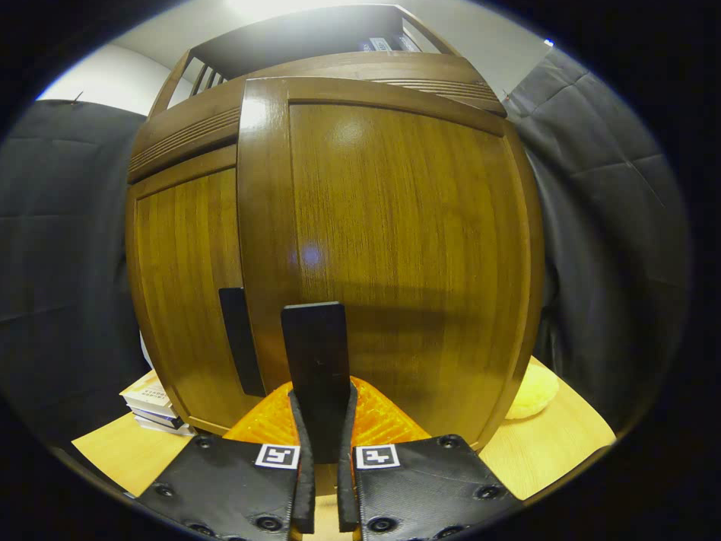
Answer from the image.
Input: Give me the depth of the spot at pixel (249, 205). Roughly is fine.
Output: 6 inches.
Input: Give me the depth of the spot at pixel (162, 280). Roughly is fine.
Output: 10 inches.
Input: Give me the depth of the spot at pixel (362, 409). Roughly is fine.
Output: 4 inches.
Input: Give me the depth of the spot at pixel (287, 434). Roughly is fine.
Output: 3 inches.
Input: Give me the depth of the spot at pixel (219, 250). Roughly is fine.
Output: 10 inches.
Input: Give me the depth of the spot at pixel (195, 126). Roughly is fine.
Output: 9 inches.
